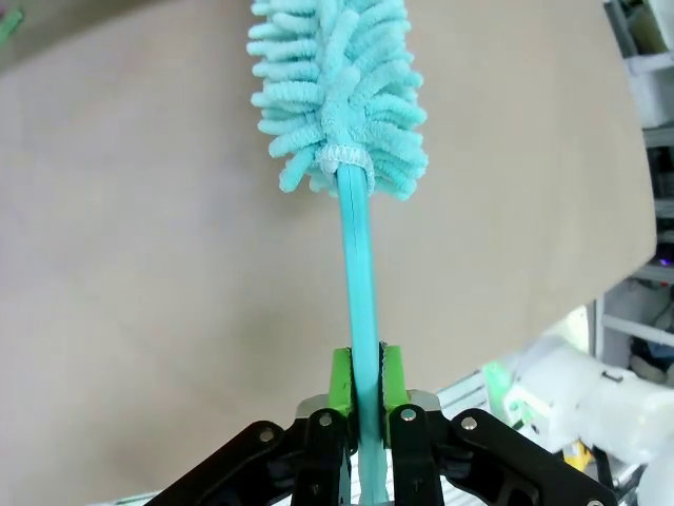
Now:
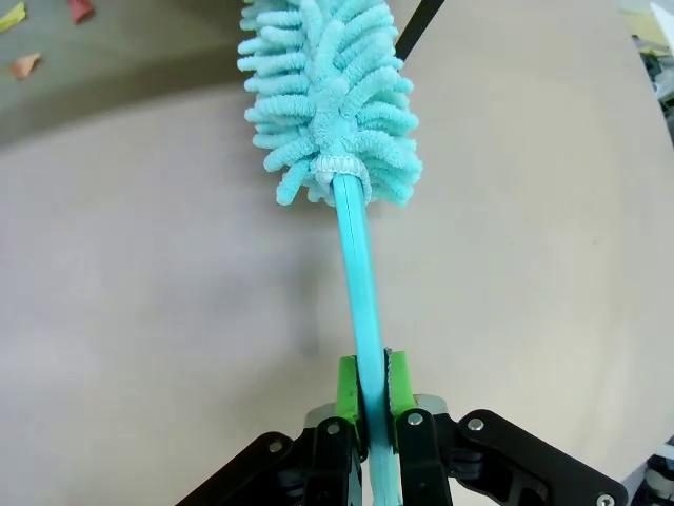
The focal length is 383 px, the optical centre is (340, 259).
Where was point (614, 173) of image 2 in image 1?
[546, 32]
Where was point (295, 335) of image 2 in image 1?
hidden
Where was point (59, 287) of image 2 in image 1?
[126, 154]
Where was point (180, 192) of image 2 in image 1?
[215, 68]
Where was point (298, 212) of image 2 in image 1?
hidden
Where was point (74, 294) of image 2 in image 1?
[140, 156]
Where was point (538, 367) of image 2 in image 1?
[503, 175]
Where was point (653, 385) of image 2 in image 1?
[616, 208]
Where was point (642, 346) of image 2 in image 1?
[597, 171]
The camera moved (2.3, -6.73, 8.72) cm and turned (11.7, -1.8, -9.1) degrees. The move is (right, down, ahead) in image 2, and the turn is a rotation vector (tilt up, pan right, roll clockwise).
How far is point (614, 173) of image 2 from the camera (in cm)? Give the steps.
In image 1: (546, 32)
Lens distortion: too large to triangulate
Depth ≈ 29.7 cm
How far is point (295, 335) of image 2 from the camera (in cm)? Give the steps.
In image 1: hidden, so can't triangulate
Depth ≈ 21.9 cm
